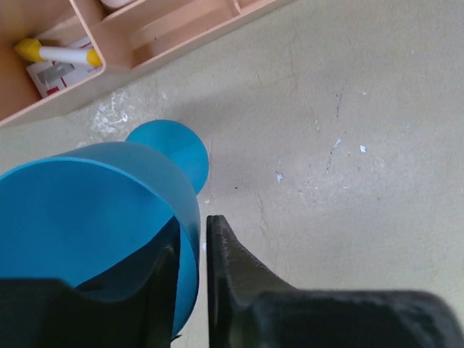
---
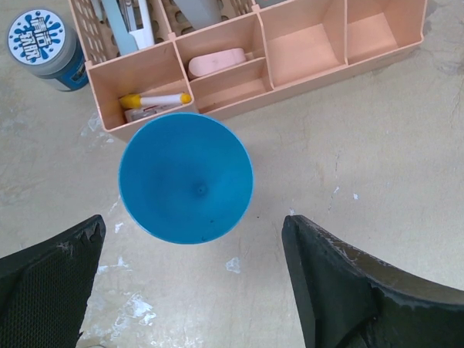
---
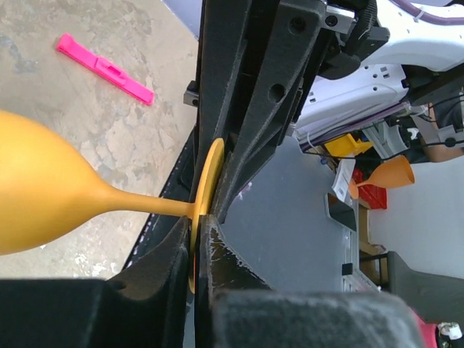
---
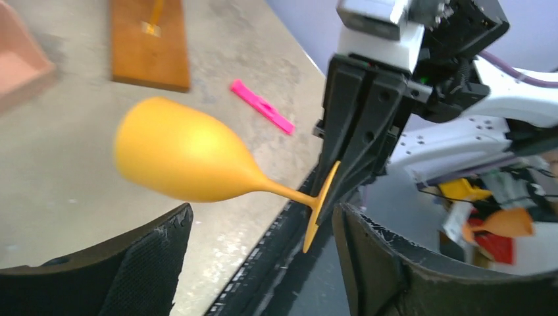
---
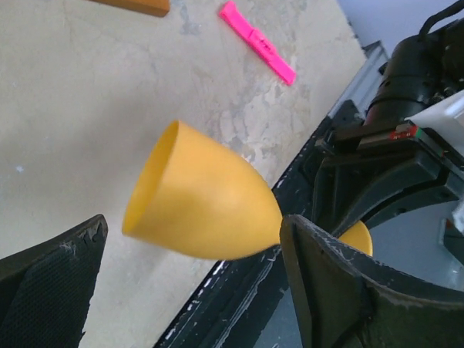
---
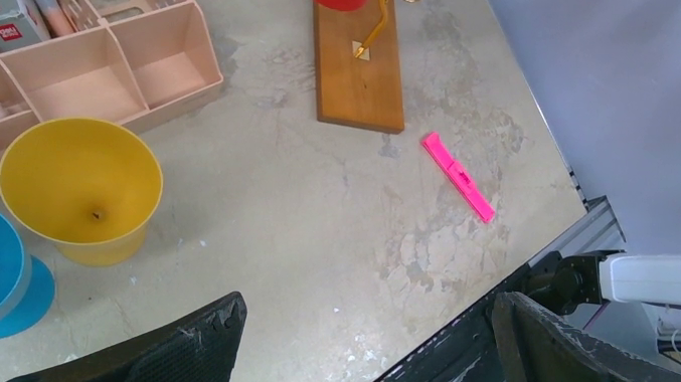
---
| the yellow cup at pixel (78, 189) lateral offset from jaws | left by 24cm |
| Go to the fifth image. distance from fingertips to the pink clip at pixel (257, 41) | 41cm |
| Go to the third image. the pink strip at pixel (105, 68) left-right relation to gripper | left |
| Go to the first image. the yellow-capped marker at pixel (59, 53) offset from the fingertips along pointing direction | 11cm |
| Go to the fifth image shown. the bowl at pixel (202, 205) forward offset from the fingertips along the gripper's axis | 3cm |
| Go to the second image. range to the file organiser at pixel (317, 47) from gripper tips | 28cm |
